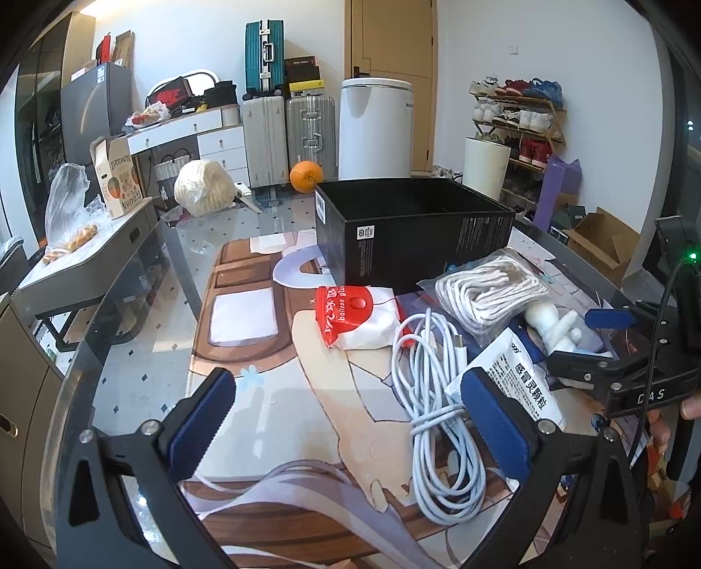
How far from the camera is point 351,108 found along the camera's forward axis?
0.384 metres

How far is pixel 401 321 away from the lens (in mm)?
187

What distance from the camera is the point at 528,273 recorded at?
200mm

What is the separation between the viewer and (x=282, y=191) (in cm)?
50.6

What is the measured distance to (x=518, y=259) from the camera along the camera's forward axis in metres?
0.221

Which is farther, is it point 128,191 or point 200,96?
point 200,96

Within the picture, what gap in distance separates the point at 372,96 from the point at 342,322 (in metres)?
0.391

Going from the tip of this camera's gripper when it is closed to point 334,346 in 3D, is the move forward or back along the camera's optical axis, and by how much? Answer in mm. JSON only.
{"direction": "forward", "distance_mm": 55}

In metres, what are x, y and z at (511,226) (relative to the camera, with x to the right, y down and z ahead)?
(0.162, -0.065, 0.229)

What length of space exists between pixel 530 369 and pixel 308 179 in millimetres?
446

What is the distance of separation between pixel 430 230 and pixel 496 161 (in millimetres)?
285

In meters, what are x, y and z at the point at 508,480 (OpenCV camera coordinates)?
(0.088, 0.105, 0.101)

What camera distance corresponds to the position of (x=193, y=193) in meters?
0.379

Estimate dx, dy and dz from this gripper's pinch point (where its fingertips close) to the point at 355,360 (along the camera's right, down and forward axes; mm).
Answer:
(4, 12, 47)

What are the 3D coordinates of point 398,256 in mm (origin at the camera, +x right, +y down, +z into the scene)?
(39, -27, 208)

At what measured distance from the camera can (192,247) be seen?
1.054ft

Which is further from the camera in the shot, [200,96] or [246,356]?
[200,96]

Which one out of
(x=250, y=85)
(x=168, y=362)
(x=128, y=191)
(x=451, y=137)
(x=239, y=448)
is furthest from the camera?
(x=451, y=137)

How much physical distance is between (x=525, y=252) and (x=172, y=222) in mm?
579

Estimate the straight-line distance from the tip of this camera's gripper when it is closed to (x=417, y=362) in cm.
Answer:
5.3

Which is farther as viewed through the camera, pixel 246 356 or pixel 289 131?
pixel 289 131

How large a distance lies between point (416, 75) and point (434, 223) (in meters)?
2.692

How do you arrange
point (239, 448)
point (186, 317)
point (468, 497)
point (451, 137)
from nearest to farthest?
point (468, 497)
point (239, 448)
point (186, 317)
point (451, 137)

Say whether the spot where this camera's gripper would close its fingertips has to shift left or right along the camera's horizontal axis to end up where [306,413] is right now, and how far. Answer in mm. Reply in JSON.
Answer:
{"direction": "left", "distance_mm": 25}

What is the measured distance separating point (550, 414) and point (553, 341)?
0.057 m

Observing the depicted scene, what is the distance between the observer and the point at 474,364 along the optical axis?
0.133 meters

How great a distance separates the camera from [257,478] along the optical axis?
0.110m
